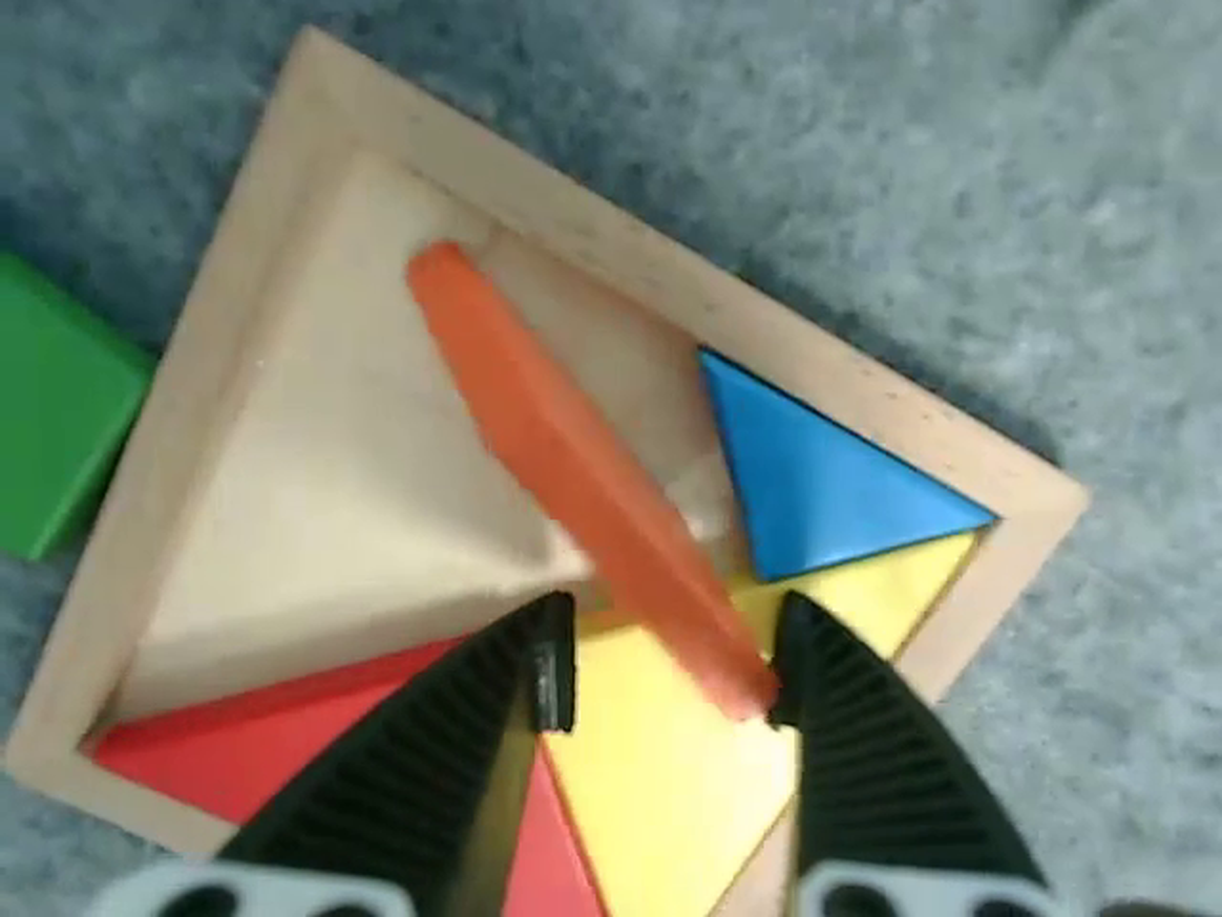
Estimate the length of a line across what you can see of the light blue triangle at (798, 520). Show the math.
Physical size ≈ 2.4 cm
Opposite edges: (765, 579), (849, 433)
Apparent size = √((849 − 765)² + (579 − 433)²) = 168 px
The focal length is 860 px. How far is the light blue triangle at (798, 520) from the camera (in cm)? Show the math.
Distance = focal length × physical size ÷ apparent size = 860 × 2.4 ÷ 168 = 12.3 cm
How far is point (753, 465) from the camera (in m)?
0.120
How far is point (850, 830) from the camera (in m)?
0.082
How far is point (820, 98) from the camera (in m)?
0.114
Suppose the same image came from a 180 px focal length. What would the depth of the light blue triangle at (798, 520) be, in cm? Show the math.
Distance = focal length × physical size ÷ apparent size = 180 × 2.4 ÷ 168 = 2.6 cm
